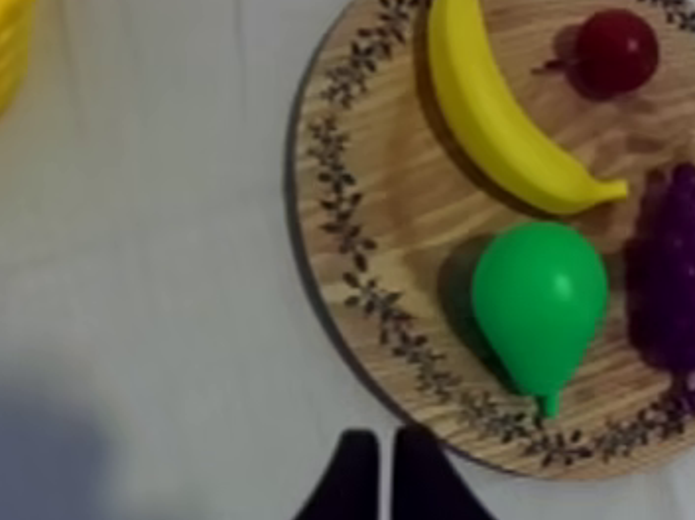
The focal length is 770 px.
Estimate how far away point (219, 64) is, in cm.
40.7
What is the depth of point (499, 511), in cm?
40.1
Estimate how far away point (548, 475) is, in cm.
40.5
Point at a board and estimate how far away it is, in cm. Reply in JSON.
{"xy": [329, 176], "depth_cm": 40.3}
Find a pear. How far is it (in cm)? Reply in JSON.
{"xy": [540, 294], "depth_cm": 37.0}
